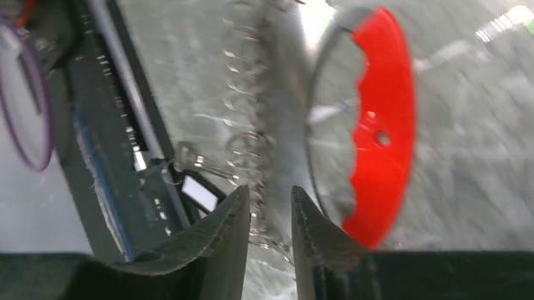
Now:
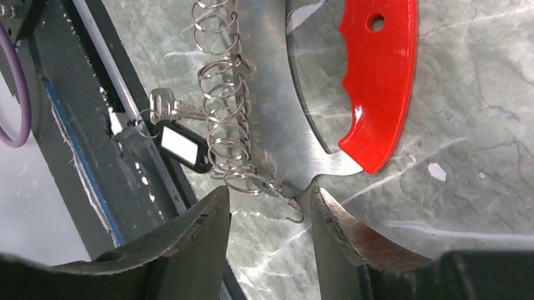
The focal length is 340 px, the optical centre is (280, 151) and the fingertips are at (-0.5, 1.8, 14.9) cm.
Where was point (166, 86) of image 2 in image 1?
[192, 141]
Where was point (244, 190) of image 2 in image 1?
[255, 243]
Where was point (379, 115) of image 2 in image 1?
[376, 206]
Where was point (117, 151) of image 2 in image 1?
[138, 185]
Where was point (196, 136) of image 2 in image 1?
[216, 189]
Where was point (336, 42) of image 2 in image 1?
[347, 142]
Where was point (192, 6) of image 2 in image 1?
[224, 83]
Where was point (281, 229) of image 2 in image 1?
[284, 279]
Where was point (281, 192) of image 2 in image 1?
[287, 251]
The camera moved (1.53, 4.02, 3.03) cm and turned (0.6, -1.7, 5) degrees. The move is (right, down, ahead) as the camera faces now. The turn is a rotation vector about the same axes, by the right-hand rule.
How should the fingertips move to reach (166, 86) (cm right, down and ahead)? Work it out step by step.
Match in image 1: (192, 141)
Lens distortion: small
With the camera's turn undone = (192, 141) rotated by (-0.6, 1.7, -5) degrees = (202, 152)
Parallax in y = 152 - 86 = 66 px
Pixels from centre = 152 - 151 = 1 px
Depth = (focal length × move down - pixels from centre × move ahead) / parallax = (340 × 4.02 - 1 × 3.03) / 66 = (1366.8 - 3.03) / 66 = 1363.77 / 66 = 20.7 cm
Right of the camera = (x - centre x) × depth / focal length = (166 - 280) × 20.7 / 340 = -6.9 cm
Down from the camera = (y - centre y) × depth / focal length = (86 - 151) × 20.7 / 340 = -4.0 cm
From the fingertips = (right, down, depth) - fingertips = (-6.9, -4.0, 20.7) - (-0.5, 1.8, 14.9) = (-6.4, -5.8, 5.8) cm
If I closed now, would that point be between the fingertips? no
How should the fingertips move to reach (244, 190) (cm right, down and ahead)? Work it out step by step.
Match in image 1: (255, 243)
Lens distortion: small
With the camera's turn undone = (255, 243) rotated by (-0.6, 1.7, -5) degrees = (273, 248)
Parallax in y = 248 - 190 = 58 px
Pixels from centre = 248 - 151 = 97 px
Depth = (focal length × move down - pixels from centre × move ahead) / parallax = (340 × 4.02 - 97 × 3.03) / 58 = (1366.8 - 293.91) / 58 = 1072.89 / 58 = 18.5 cm
Right of the camera = (x - centre x) × depth / focal length = (244 - 280) × 18.5 / 340 = -2.0 cm
Down from the camera = (y - centre y) × depth / focal length = (190 - 151) × 18.5 / 340 = 2.1 cm
From the fingertips = (right, down, depth) - fingertips = (-2.0, 2.1, 18.5) - (-0.5, 1.8, 14.9) = (-1.5, 0.3, 3.6) cm
If I closed now, would that point be between the fingertips? no
